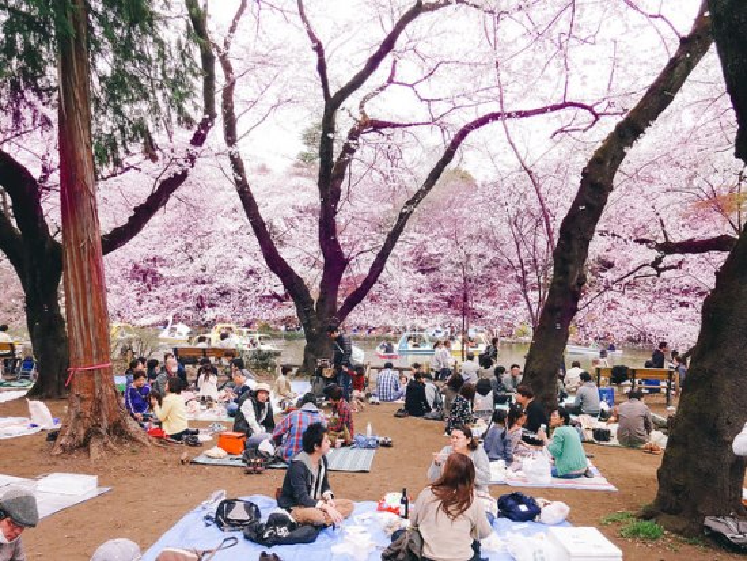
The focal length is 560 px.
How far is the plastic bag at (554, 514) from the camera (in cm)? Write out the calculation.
Endpoints: (540, 512), (570, 512)
Real span ≈ 30.1 cm
Span in the image = 570 - 540 = 30 px
Distance = focal length × real span / span in the image = 560 × 30.1 / 30 = 561.9 cm
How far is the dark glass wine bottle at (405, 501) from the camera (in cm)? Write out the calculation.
Endpoints: (405, 487), (405, 518)
Real span ≈ 30.6 cm
Span in the image = 518 - 487 = 31 px
Distance = focal length × real span / span in the image = 560 × 30.6 / 31 = 552.8 cm
